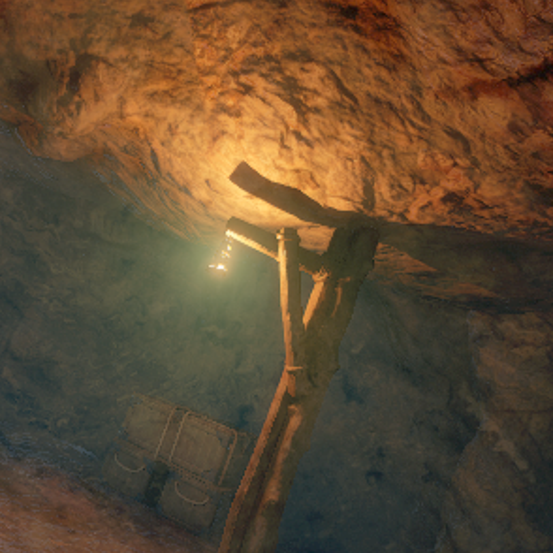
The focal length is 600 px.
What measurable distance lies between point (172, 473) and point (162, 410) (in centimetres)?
106

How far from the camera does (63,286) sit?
555 inches

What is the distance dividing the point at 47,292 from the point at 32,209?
203 cm

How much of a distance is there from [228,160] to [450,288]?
3.94 metres

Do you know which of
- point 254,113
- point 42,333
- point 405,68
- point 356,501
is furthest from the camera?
point 42,333

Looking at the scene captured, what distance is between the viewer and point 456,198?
6050 millimetres

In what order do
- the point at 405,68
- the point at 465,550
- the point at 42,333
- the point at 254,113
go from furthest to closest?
the point at 42,333 > the point at 465,550 > the point at 254,113 > the point at 405,68

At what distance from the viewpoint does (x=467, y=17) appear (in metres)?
4.06

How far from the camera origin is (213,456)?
9.74 m

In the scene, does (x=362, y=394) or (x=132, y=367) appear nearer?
(x=362, y=394)

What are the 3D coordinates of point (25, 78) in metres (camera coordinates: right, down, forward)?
(-3.03, -2.38, 6.87)

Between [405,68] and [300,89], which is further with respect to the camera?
[300,89]

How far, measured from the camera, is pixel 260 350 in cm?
1426

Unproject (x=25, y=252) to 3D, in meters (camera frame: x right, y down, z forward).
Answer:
(-6.23, -0.58, 14.01)

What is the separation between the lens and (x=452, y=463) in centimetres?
1127

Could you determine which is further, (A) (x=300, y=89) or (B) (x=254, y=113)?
(B) (x=254, y=113)

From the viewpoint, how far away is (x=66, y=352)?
1375 cm

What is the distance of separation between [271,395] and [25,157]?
7.37m

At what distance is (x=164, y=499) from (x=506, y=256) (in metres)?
6.30

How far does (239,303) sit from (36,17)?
8870mm

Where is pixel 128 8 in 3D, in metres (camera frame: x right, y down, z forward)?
(-1.38, -2.45, 5.43)

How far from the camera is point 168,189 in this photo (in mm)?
8464

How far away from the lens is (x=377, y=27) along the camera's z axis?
4807 mm
